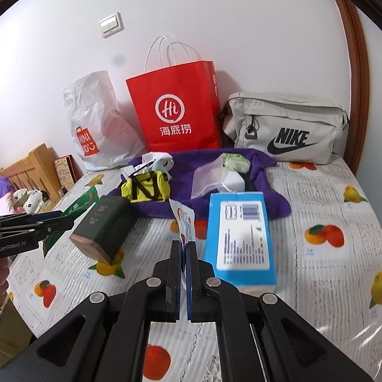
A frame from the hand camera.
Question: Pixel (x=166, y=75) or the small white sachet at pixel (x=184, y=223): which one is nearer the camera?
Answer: Going with the small white sachet at pixel (x=184, y=223).

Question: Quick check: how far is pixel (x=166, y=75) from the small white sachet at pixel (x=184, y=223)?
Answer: Straight line: 419 millimeters.

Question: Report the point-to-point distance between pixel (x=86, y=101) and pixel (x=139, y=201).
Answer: About 352 millimeters apart.

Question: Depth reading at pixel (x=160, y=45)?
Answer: It's 438 millimeters away.

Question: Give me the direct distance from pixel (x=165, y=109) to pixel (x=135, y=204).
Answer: Close to 279 millimeters.

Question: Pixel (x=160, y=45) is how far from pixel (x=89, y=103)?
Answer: Just about 289 millimeters.

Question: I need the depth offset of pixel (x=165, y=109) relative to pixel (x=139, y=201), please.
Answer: It's 108 millimeters farther away.

